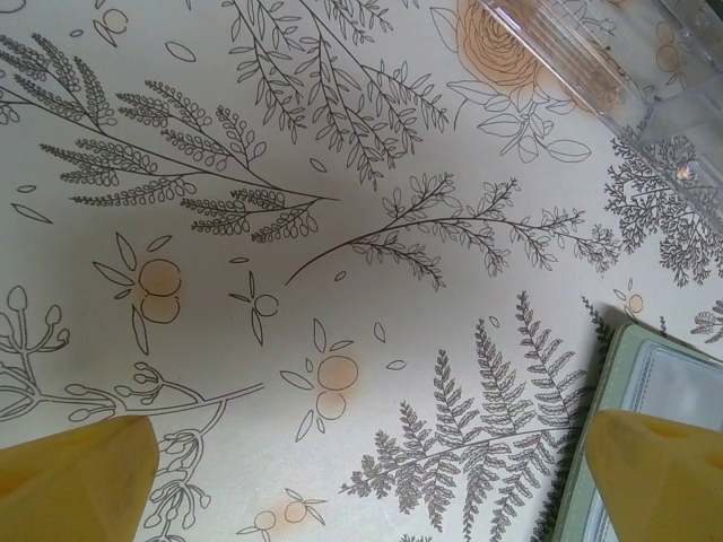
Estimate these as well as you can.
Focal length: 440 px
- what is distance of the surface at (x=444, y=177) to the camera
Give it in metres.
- Around 0.146 metres.
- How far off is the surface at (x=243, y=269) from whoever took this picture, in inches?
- Around 4.9 inches.
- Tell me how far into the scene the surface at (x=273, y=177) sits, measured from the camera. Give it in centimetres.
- Around 12.8 centimetres.
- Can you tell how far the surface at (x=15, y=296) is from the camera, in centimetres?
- Around 10.8 centimetres.
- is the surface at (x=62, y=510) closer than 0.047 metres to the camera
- No.
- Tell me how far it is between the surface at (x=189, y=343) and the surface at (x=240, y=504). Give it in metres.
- Around 0.050 metres.
